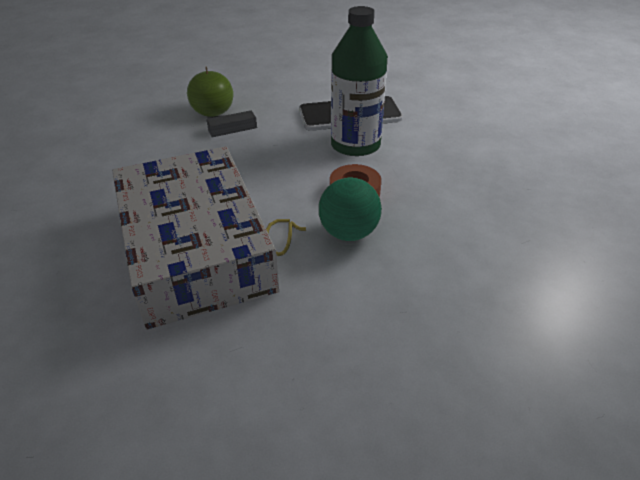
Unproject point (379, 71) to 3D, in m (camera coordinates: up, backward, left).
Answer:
(0.199, -0.629, -0.070)

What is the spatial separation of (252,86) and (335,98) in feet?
0.786

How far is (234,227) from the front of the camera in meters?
0.503

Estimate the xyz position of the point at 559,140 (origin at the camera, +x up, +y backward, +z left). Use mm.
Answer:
(135, -723, -325)

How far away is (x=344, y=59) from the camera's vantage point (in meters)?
0.620

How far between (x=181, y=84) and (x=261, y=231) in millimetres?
465

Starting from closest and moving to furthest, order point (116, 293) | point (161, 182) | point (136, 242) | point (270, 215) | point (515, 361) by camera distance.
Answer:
1. point (515, 361)
2. point (136, 242)
3. point (116, 293)
4. point (161, 182)
5. point (270, 215)

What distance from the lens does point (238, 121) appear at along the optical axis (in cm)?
73.4

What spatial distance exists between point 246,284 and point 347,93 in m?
0.282

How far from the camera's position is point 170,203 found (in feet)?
1.742

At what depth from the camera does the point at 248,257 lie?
47.4cm

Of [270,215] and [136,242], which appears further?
[270,215]

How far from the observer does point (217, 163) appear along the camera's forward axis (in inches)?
22.98

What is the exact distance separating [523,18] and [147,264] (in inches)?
37.12

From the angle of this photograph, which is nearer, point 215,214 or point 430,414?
point 430,414

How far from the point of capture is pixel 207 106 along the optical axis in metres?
0.744

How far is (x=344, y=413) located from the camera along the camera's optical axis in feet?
1.383
